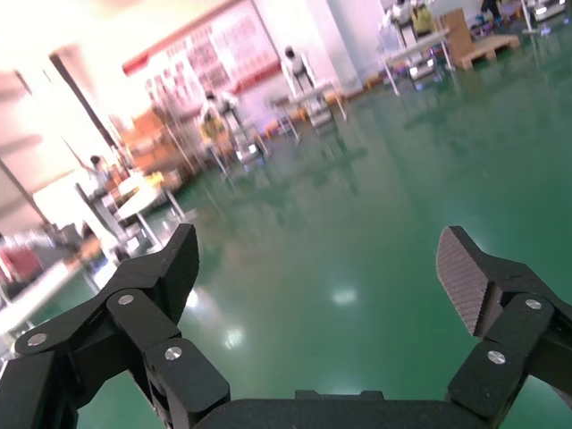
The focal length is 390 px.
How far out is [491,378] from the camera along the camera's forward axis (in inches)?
3.12

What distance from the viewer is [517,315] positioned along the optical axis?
0.321 ft

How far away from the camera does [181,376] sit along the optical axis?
0.270ft

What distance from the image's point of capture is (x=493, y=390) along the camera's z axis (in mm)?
76

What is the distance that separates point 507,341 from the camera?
3.51 inches
